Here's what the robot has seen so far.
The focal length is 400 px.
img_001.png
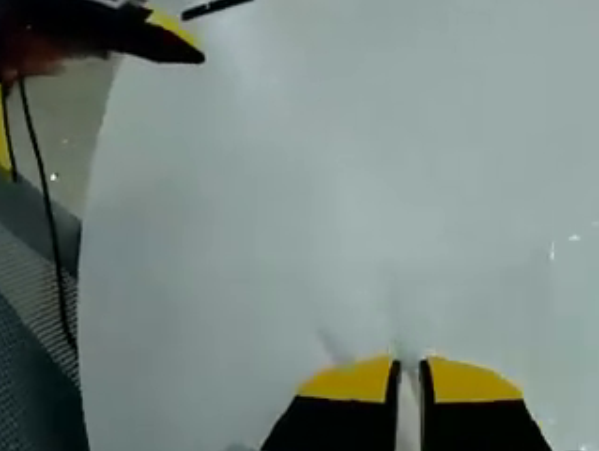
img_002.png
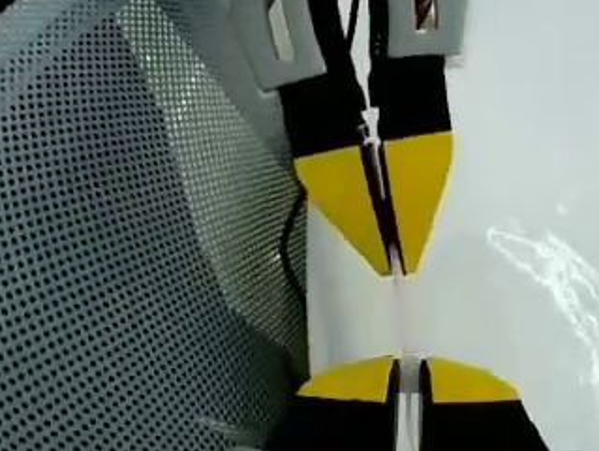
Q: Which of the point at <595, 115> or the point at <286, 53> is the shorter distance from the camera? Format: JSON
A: {"value": "point at <286, 53>"}
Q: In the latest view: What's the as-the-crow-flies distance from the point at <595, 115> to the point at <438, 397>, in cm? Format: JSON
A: {"value_cm": 27.5}
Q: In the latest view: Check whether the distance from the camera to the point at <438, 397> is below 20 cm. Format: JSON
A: {"value": true}
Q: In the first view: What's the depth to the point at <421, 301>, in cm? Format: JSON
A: {"value_cm": 19.1}
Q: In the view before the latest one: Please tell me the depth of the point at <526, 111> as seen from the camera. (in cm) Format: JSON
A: {"value_cm": 28.5}
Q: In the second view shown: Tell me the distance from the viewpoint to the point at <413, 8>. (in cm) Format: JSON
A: {"value_cm": 9.7}
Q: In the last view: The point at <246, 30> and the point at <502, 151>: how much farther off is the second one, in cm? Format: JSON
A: {"value_cm": 11.1}
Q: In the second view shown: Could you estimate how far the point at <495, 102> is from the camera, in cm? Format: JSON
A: {"value_cm": 25.3}
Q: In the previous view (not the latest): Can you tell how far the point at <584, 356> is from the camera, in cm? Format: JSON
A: {"value_cm": 14.3}
